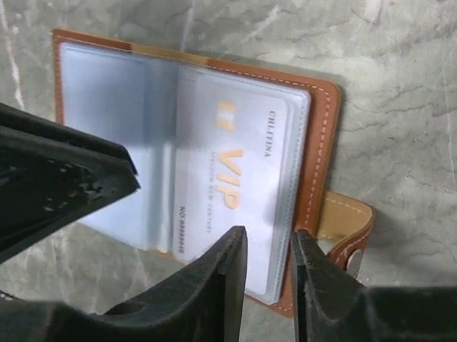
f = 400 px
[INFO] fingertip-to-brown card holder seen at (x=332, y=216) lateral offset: Right: 2.2 cm
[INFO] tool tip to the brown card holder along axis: 0.8 cm
